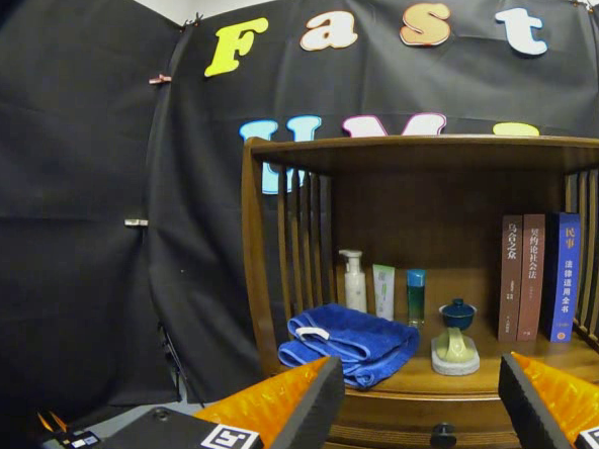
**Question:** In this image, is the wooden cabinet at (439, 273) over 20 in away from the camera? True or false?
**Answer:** true

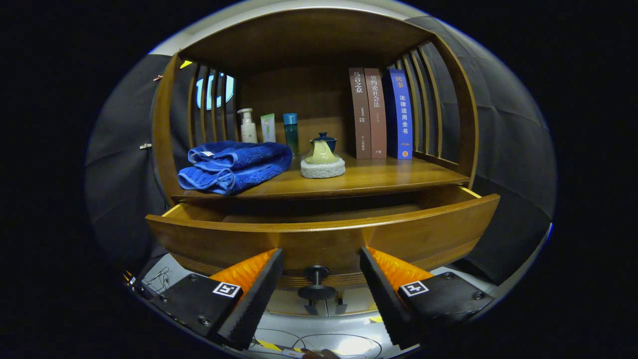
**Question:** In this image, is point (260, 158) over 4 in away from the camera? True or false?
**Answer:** true

